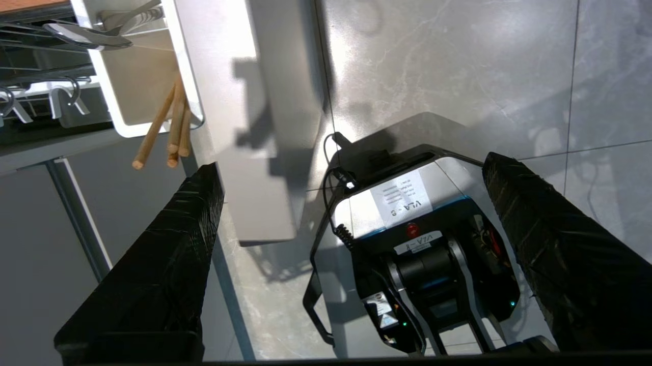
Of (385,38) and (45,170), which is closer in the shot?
(45,170)

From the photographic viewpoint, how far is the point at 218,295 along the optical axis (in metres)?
0.93

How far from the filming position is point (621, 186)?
36.57 inches

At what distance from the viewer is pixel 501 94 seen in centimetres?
82.8

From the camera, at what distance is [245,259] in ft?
3.25

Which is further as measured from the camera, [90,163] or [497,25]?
[497,25]

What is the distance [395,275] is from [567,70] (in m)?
0.66

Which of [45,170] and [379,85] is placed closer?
[45,170]

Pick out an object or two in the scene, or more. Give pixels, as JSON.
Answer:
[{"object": "metal utensil", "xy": [91, 35]}]

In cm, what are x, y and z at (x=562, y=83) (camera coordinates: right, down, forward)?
(58.8, -26.2, 82.2)

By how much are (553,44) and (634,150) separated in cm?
39.3

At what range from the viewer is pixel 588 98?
2.744 ft

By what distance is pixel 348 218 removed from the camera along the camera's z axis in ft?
2.22

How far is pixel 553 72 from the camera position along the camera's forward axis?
0.81 metres

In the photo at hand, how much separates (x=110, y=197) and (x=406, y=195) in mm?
518

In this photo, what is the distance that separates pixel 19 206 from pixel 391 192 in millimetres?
557

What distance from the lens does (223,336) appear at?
35.76 inches

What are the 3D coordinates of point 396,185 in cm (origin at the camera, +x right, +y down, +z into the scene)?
(13.6, -0.4, 64.7)
